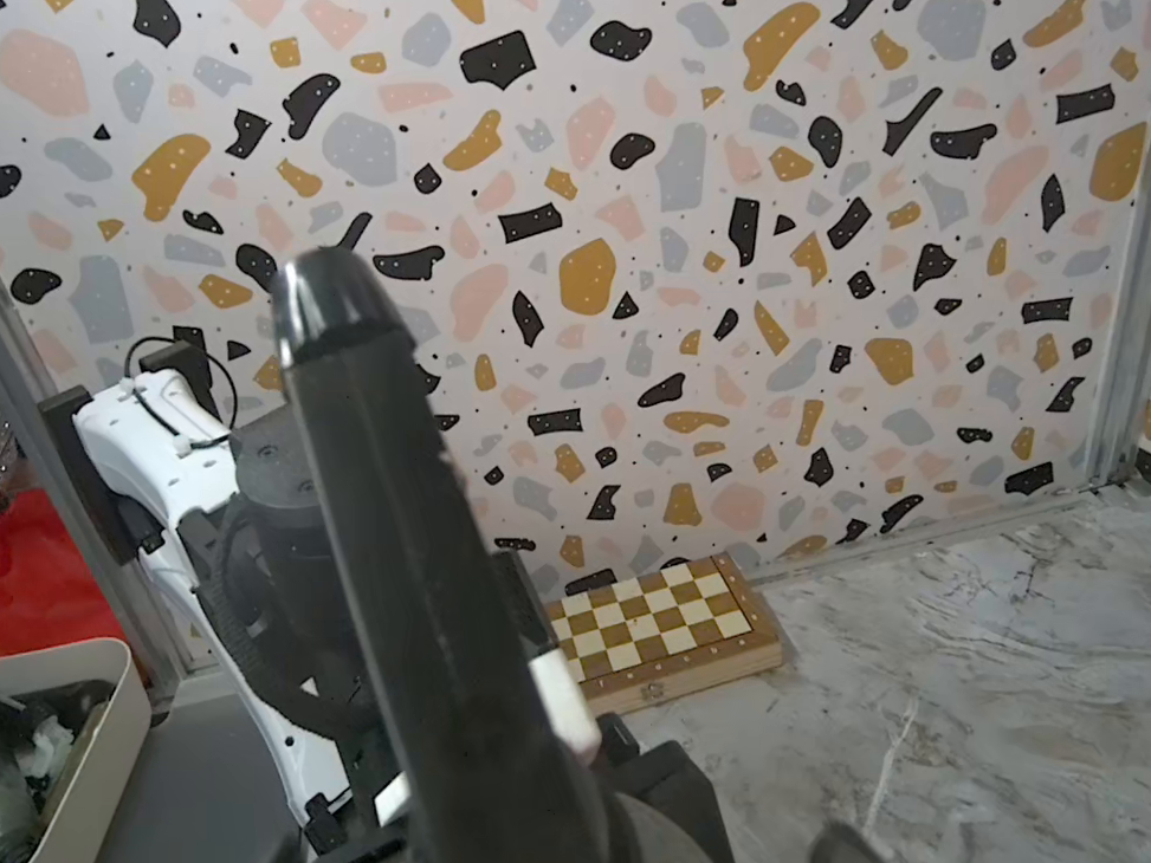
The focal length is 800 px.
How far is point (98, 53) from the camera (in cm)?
58.4
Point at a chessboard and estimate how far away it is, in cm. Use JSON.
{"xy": [666, 635], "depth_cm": 71.5}
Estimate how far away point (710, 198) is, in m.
0.704
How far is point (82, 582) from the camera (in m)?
0.796
